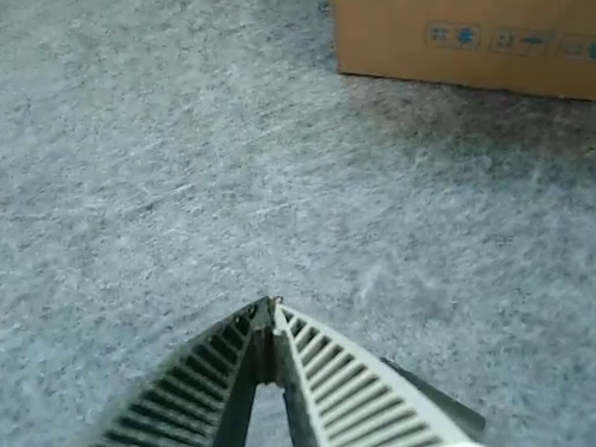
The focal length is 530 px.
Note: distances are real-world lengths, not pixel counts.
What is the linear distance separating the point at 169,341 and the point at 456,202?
109 millimetres

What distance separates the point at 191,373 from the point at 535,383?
108mm

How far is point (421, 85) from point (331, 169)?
50 millimetres

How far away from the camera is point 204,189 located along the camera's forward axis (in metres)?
0.202

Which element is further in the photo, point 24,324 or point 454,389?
point 24,324

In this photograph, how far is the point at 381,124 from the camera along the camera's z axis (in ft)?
0.668

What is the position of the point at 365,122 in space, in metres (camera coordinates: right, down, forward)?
(0.026, -0.039, 0.205)

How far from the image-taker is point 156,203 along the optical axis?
8.00 inches

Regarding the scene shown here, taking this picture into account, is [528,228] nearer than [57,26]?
Yes

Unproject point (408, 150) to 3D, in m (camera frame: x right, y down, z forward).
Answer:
(0.041, -0.027, 0.197)

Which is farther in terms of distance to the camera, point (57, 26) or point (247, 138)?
point (57, 26)

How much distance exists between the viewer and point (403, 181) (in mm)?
192

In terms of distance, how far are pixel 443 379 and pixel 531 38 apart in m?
0.115

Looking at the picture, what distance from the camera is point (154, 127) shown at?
0.219 metres

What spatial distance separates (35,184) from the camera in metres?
0.216

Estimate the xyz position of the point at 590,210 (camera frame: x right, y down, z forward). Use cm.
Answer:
(9.7, -0.4, 17.7)

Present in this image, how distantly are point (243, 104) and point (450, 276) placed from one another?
10.7 cm

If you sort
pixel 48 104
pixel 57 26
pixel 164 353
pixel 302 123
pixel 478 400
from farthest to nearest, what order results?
1. pixel 57 26
2. pixel 48 104
3. pixel 302 123
4. pixel 164 353
5. pixel 478 400

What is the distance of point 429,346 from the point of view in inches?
6.51

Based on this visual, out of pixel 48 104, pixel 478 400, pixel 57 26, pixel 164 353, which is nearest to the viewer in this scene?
pixel 478 400

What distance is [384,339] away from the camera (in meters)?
0.168

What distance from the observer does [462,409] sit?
5.73 inches

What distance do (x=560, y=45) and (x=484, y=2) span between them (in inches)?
1.20
